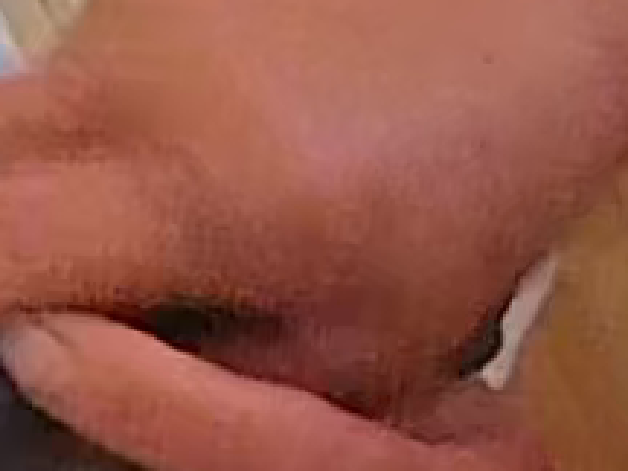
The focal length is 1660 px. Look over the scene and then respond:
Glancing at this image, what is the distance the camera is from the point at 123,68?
25.8 cm

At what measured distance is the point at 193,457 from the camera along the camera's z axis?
246 mm

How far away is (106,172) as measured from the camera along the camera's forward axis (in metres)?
0.252

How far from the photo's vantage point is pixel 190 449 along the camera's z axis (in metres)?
0.246

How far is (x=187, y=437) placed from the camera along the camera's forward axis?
24.5cm

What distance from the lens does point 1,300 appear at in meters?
0.245

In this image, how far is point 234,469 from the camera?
24.7 centimetres
